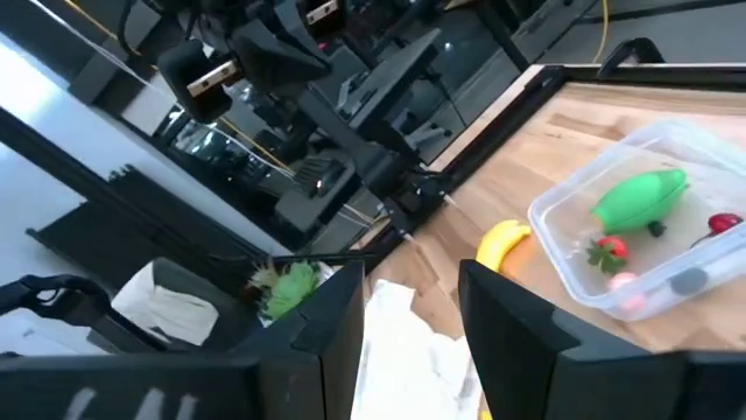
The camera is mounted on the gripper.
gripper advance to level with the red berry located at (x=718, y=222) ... 0.21 metres
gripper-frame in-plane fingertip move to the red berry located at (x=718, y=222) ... Right: 0.28 metres, down: 0.07 metres
